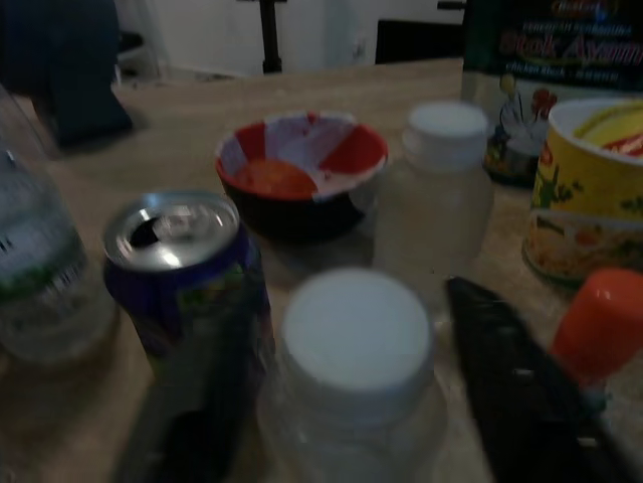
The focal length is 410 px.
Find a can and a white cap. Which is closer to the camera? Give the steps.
Can: pixel (182, 252), depth: about 15.1 cm
White cap: pixel (445, 136), depth: about 18.0 cm
Depths: 15.1 < 18.0
Closer: can
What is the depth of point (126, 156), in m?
0.421
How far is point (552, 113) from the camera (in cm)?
24.5
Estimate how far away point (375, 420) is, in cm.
9.4
